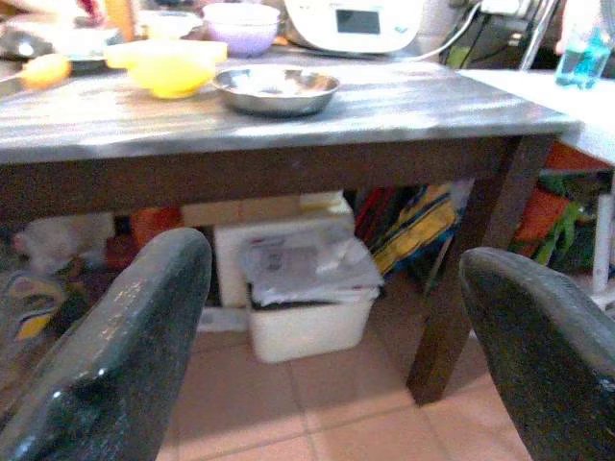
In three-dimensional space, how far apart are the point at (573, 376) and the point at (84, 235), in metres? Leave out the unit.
1.164
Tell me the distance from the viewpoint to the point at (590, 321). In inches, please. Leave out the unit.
2.5
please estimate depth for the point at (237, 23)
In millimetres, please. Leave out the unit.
710
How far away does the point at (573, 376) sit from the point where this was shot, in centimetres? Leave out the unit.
6.2
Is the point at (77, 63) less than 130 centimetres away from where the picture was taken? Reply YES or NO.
YES
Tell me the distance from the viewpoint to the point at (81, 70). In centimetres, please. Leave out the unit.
58.2
